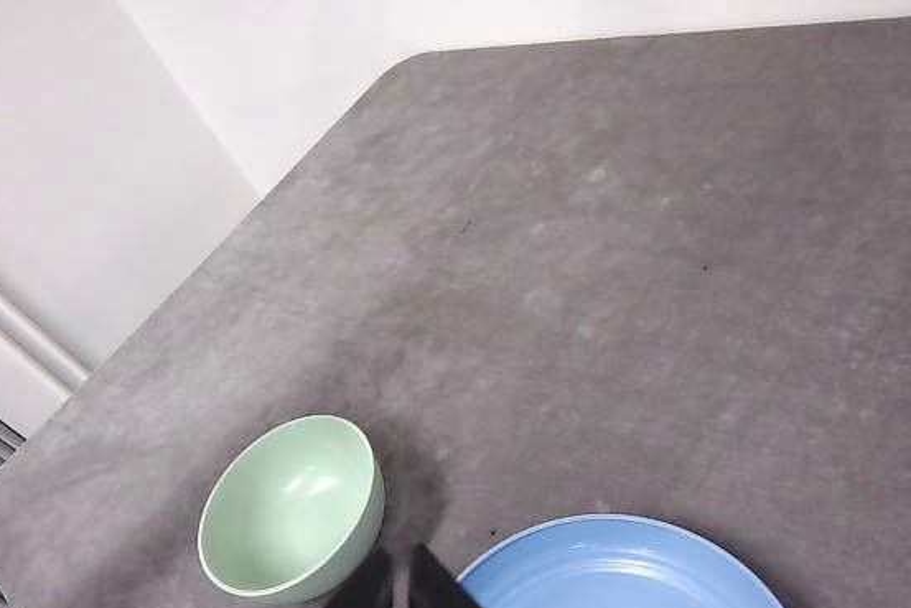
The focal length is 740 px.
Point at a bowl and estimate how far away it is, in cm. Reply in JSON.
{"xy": [294, 511], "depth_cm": 55.6}
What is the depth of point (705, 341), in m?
0.482
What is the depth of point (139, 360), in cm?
81.3
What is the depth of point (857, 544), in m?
0.367
